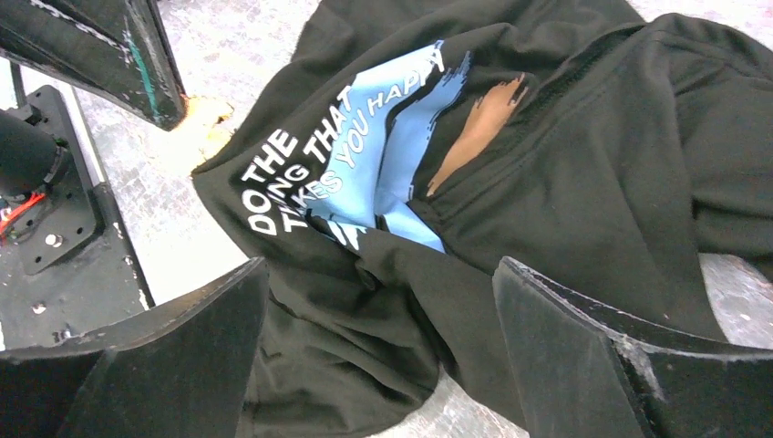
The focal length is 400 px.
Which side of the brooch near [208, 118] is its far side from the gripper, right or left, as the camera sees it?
Left.
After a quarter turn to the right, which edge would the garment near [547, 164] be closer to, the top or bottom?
Bottom.
